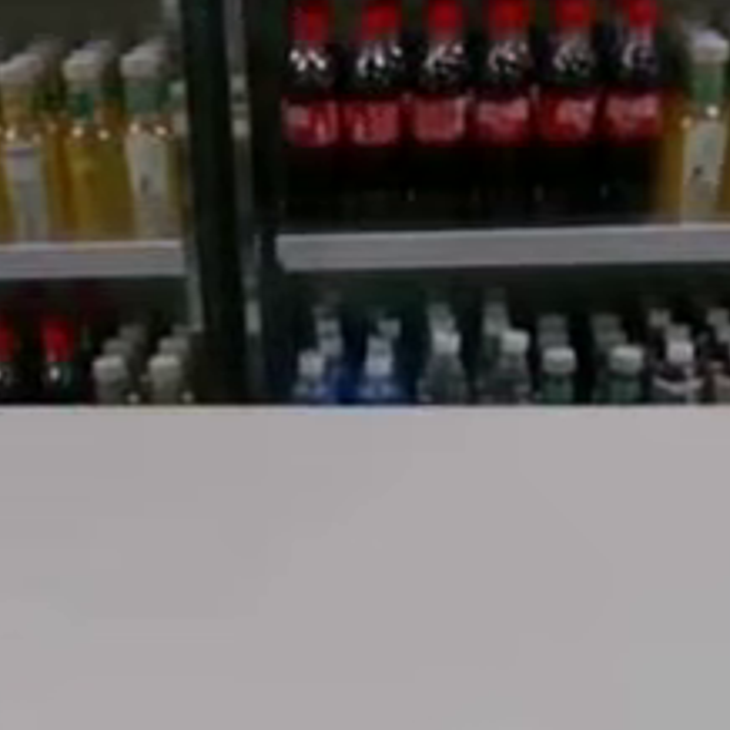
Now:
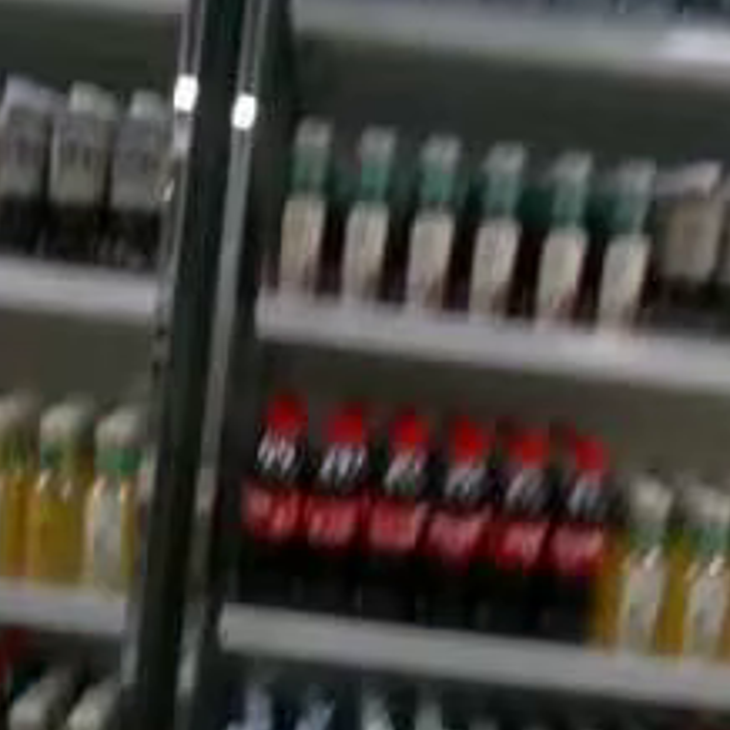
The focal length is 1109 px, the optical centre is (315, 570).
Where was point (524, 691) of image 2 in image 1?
[588, 273]
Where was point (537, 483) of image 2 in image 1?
[585, 48]
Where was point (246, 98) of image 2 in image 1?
out of view
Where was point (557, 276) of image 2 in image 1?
out of view
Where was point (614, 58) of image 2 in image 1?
out of view
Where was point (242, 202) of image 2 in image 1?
out of view
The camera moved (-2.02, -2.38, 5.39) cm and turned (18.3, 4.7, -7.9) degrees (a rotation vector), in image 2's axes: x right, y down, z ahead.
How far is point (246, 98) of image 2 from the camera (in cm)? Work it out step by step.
Match in image 1: out of view, so can't triangulate
Estimated depth ≈ 110.1 cm
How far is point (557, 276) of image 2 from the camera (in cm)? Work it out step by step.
Match in image 1: out of view, so can't triangulate
Estimated depth ≈ 124.8 cm
